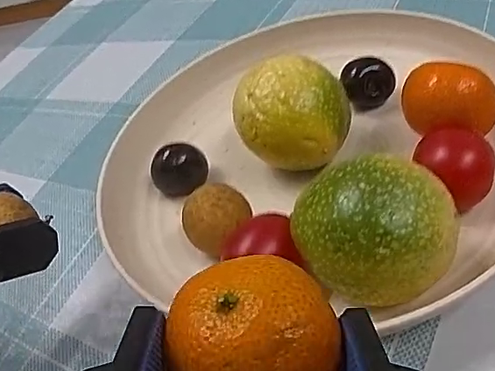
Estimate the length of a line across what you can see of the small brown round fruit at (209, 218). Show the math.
Real size ≈ 2.7 cm
Edges: (191, 242), (233, 189)
Size in pixels = sqrt((233 - 191)^2 + (242 - 189)^2) = 68 px
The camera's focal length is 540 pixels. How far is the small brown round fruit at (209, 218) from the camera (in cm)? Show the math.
Depth = focal length * real size / size in pixels = 540 * 2.7 / 68 = 21.4 cm
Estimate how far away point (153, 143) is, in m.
0.267
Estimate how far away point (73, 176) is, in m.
0.298
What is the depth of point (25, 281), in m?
0.247
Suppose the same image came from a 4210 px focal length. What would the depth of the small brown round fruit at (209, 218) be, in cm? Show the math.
Depth = focal length * real size / size in pixels = 4210 * 2.7 / 68 = 167.2 cm
